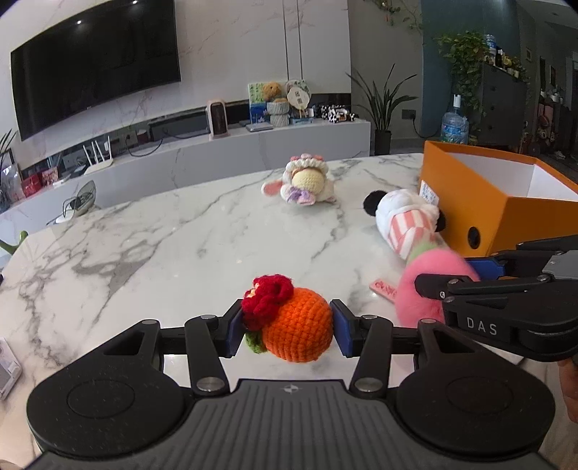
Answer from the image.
Measured across, the crochet doll at column 288, row 320 comes to 4.4cm.
The vector from the crochet doll at column 288, row 320 to the pink ball at column 412, row 307 has a length of 11.0cm.
The crochet doll at column 288, row 320 appears at a camera distance of 11.9cm.
The camera depth at the pink ball at column 412, row 307 is 18.1cm.
